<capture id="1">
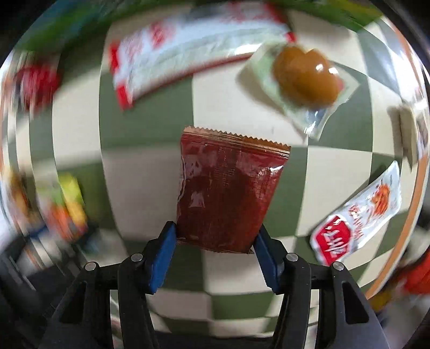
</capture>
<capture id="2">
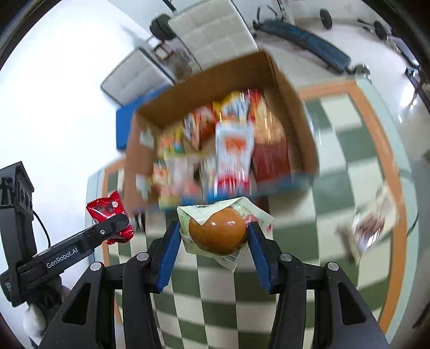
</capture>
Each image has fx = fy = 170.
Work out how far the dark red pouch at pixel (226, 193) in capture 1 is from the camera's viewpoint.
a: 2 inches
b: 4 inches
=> b
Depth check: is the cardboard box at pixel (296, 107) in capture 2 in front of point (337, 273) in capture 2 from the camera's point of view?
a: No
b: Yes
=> a
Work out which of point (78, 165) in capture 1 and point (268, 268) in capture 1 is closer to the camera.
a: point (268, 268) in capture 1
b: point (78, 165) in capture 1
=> a
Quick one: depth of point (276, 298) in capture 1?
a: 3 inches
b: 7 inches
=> b
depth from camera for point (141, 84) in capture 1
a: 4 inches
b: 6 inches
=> a
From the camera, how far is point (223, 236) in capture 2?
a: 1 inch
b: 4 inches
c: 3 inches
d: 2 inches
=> b
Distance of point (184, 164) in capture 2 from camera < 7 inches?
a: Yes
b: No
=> b
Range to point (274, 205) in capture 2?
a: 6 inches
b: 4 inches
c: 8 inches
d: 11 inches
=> d
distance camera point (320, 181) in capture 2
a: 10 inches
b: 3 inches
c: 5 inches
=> a
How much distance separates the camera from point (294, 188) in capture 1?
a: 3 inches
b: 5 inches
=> b
